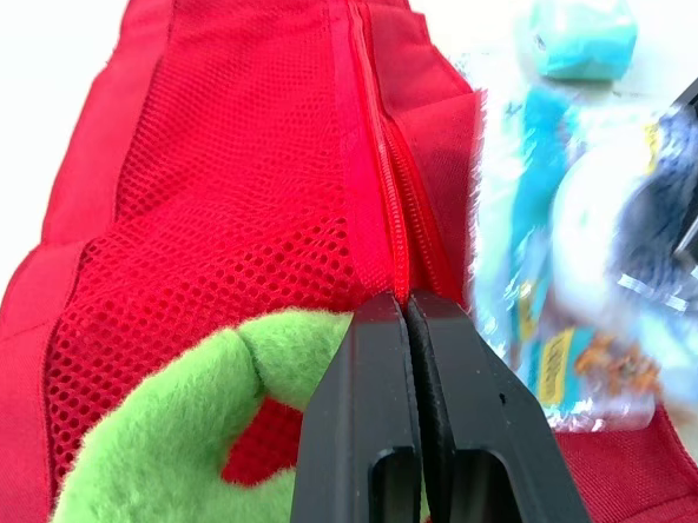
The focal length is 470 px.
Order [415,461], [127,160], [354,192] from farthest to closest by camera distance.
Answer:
[127,160] > [354,192] > [415,461]

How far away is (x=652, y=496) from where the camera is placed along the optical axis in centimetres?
10.7

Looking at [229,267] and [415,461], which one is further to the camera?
[229,267]

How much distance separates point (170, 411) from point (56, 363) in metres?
0.064

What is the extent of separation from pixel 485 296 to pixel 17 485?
0.123 meters

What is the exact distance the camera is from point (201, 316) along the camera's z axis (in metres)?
0.121

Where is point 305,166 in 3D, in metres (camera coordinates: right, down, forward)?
(-0.013, -0.029, 0.143)

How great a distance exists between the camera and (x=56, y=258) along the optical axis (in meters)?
0.152

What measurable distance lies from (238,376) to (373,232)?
0.152ft

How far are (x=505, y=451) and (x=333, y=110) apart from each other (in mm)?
127

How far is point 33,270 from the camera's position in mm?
151

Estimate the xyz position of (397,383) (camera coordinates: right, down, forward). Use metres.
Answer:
(0.007, 0.017, 0.063)

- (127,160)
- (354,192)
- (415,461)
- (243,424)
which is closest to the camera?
(415,461)

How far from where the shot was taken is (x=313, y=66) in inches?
7.06

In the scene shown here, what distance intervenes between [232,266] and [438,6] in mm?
229

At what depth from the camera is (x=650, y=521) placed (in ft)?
0.348

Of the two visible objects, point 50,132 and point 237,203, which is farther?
point 50,132

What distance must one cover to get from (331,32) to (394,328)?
159mm

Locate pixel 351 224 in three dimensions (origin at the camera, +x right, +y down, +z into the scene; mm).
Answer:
(1, -9, 119)

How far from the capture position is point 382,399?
6.1cm

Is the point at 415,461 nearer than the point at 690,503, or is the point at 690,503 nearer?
the point at 415,461

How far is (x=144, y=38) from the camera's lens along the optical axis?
0.224m

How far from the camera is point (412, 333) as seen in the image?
85 mm
